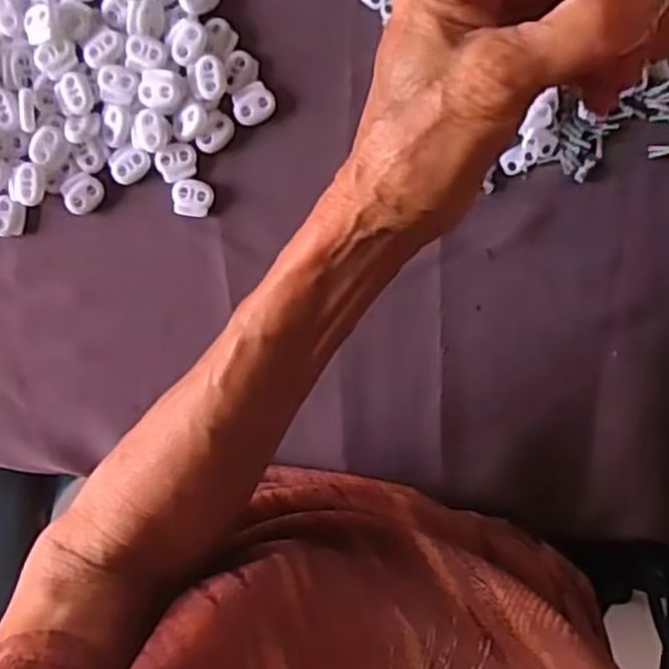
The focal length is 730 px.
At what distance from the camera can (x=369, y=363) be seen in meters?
0.408

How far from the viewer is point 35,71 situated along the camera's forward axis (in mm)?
394

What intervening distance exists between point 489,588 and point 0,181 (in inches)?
13.03

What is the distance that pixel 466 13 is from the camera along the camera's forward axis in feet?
0.784

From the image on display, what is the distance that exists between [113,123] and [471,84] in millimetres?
231

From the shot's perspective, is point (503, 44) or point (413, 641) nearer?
point (503, 44)

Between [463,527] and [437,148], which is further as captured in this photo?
[463,527]

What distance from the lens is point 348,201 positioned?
26.0 centimetres

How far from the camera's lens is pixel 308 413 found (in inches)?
16.20

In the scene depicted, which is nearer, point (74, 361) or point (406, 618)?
point (406, 618)

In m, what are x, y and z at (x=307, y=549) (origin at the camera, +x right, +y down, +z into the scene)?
(-0.013, 0.103, 0.342)

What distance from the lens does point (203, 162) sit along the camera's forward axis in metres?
0.402

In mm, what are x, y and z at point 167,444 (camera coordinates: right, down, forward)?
(-69, 46, 298)

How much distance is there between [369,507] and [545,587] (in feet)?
0.324

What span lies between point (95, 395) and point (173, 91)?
0.171 m

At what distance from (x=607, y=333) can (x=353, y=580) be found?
0.194m

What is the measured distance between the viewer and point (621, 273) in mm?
405

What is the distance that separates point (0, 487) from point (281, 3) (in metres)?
0.321

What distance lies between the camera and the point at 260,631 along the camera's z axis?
27.6cm

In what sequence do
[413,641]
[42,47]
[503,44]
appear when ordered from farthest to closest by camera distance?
[42,47]
[413,641]
[503,44]

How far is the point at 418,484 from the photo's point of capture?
409 millimetres

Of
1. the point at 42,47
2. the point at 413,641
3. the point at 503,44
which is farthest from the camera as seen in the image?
the point at 42,47

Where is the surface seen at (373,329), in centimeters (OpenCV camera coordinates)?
(2.1, -0.2, 40.7)
